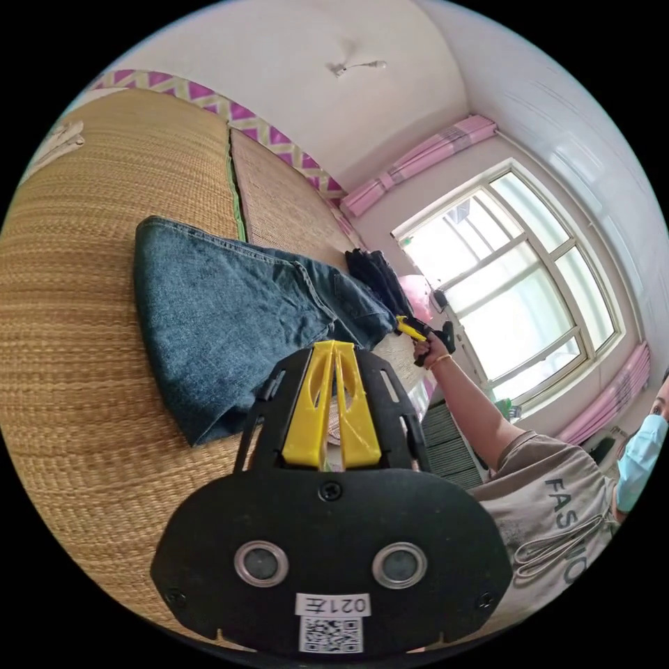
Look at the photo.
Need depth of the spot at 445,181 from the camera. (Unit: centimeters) Roughly 213.0 cm.
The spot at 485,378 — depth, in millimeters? 2179 mm, roughly.
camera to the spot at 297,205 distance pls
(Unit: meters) Maybe 1.150 m.
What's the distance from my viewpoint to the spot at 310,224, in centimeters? Roughly 112.0 cm from the viewpoint.
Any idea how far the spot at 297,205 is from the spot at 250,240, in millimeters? They're about 888 mm apart.
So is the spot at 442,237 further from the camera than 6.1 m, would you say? nope
